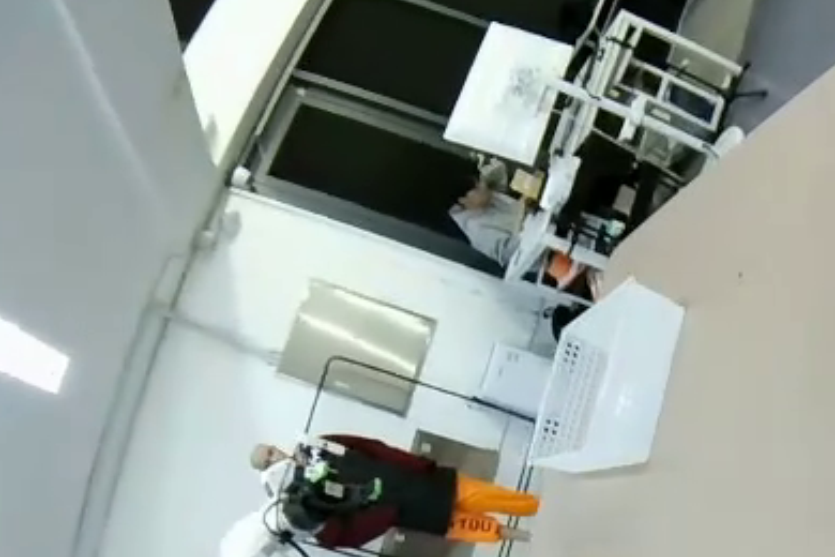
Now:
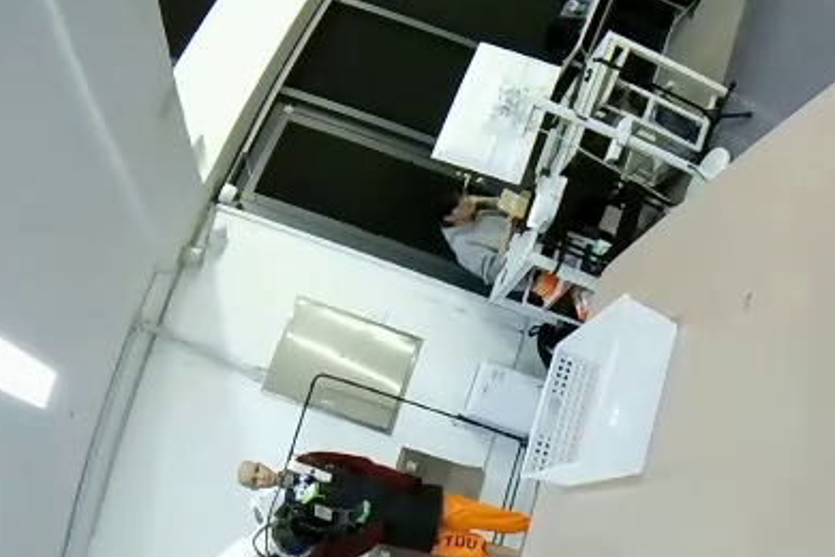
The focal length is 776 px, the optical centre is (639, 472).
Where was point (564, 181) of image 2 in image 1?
[577, 161]
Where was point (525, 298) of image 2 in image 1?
[539, 280]
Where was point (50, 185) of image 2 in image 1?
[58, 172]
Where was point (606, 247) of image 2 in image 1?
[620, 227]
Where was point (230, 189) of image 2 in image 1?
[243, 172]
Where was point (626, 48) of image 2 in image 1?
[639, 27]
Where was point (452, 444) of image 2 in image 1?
[467, 426]
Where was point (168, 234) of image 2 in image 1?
[180, 218]
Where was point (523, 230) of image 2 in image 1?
[536, 210]
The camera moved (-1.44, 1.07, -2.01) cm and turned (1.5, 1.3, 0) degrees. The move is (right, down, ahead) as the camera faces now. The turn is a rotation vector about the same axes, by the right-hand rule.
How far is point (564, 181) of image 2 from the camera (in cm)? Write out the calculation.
Same point in image 1: (577, 161)
Lens distortion: too large to triangulate
Depth by eye ≈ 307.0 cm
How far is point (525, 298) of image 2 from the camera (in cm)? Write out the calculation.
Same point in image 1: (539, 280)
Lens distortion: small
With the camera's turn undone = (539, 280) rotated by (-1.5, -1.3, 0) degrees = (522, 301)
Parallax in x = 522 - 525 = -3 px, too small to triangulate
Depth by eye ≈ 390.6 cm
